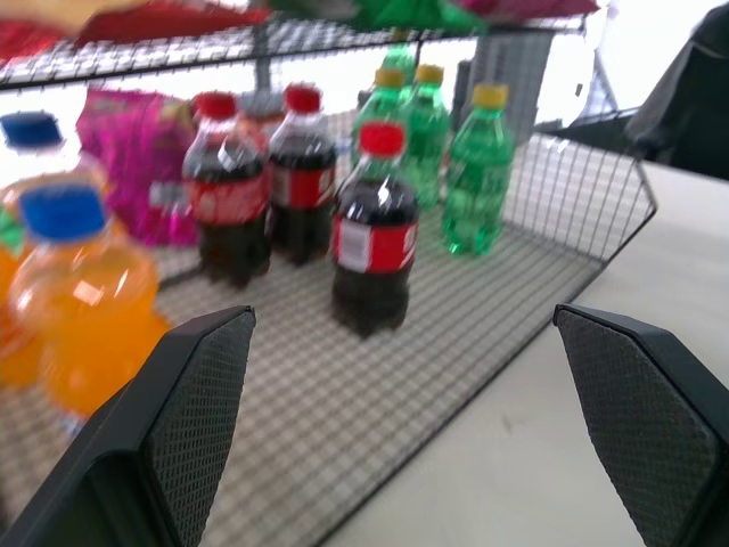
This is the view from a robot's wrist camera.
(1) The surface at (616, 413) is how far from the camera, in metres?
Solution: 0.080 m
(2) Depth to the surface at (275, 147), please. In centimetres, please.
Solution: 35.9 cm
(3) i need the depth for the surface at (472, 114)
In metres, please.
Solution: 0.396 m
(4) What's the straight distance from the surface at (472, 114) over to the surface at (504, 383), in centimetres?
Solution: 23.6 cm
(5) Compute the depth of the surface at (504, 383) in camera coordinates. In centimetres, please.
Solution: 30.8 cm
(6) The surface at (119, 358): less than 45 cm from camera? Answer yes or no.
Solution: yes
